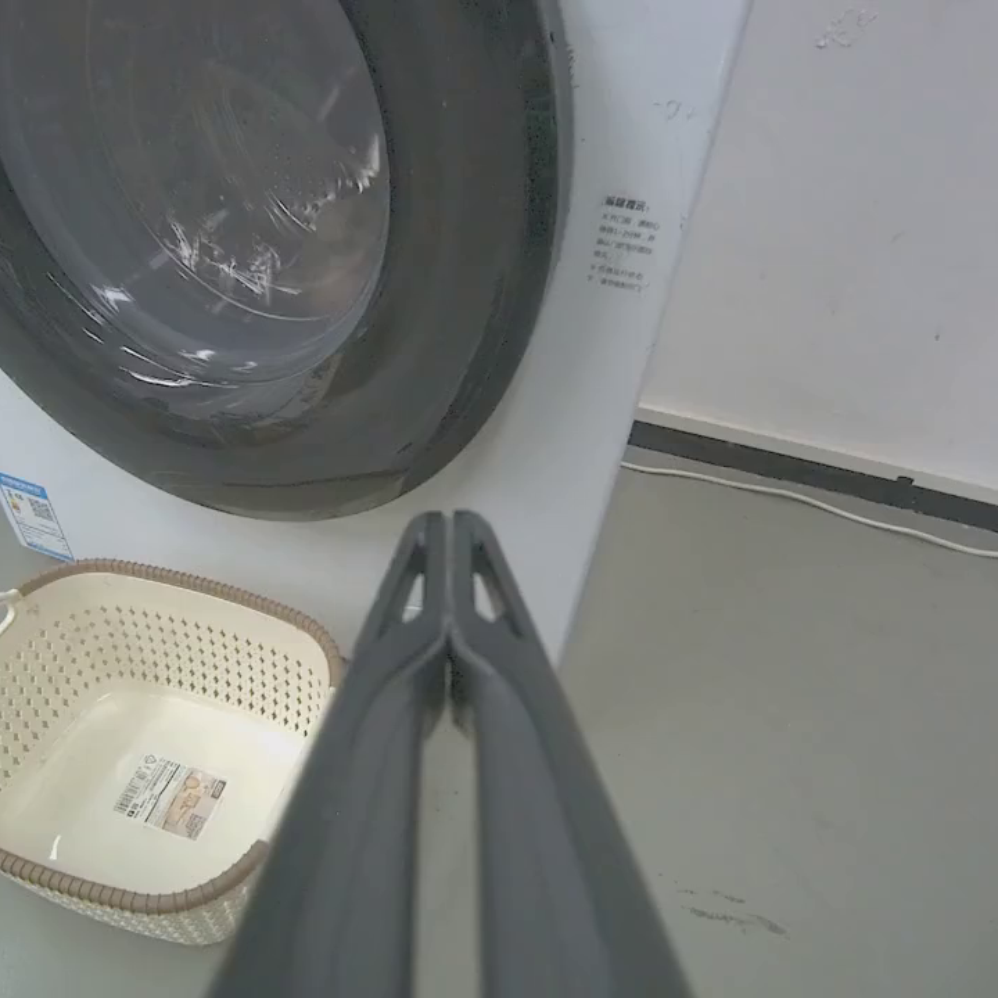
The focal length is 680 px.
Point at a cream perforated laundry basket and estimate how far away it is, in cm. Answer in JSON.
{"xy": [93, 760], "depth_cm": 60.2}
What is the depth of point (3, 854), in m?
0.40
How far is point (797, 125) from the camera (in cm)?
72.1
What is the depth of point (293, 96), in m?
0.39
